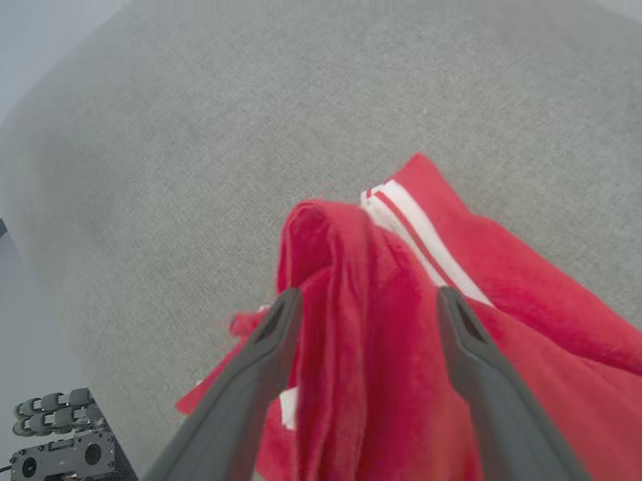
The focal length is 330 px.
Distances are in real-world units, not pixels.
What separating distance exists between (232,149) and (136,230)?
94mm

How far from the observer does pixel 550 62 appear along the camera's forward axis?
0.687ft

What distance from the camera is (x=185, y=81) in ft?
0.981

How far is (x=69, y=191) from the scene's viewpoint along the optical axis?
307 mm

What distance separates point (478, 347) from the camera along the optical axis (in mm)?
78

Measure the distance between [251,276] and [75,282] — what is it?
0.159m

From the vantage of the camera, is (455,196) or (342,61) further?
(342,61)

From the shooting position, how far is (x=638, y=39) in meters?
0.205

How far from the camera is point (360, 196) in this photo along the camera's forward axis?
0.203 m

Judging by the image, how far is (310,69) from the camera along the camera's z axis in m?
0.259

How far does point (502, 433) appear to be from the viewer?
0.060m

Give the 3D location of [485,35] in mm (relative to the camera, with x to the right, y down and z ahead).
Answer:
(123, -156, 233)

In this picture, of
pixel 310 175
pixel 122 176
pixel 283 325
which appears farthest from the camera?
pixel 122 176

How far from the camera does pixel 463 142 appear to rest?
0.198 meters

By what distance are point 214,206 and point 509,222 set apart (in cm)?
19.0

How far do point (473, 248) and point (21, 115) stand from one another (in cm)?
47.4

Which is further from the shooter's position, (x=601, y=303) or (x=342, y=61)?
(x=342, y=61)

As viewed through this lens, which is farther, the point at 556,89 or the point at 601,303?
the point at 556,89

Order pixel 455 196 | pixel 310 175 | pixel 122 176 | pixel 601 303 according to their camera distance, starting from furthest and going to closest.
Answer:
pixel 122 176 → pixel 310 175 → pixel 455 196 → pixel 601 303

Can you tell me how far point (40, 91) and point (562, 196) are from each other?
1.669ft

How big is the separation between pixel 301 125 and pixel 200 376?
0.583 ft

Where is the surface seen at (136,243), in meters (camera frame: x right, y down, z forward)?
(-0.135, 0.002, 0.259)

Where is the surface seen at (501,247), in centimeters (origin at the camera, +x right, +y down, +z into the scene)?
(9.3, 0.4, 16.0)
